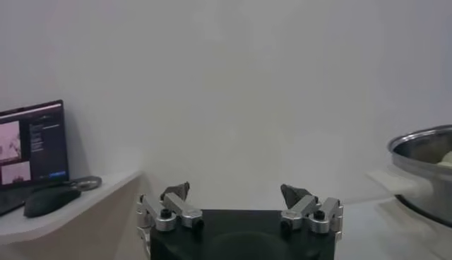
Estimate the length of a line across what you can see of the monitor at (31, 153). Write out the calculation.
Actual span: about 24.4 cm
Endpoints: (28, 107), (34, 184)
Span in pixels = sqrt((34 - 28)^2 + (184 - 107)^2) = 77 px
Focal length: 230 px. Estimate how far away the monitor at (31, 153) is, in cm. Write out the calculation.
Distance from the camera = focal length * actual span / span in pixels = 230 * 24.4 / 77 = 72.9 cm
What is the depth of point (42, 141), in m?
0.721
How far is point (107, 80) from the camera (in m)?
0.725
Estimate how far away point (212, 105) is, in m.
0.691
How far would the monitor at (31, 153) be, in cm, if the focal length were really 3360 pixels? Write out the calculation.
Distance from the camera = focal length * actual span / span in pixels = 3360 * 24.4 / 77 = 1064.7 cm
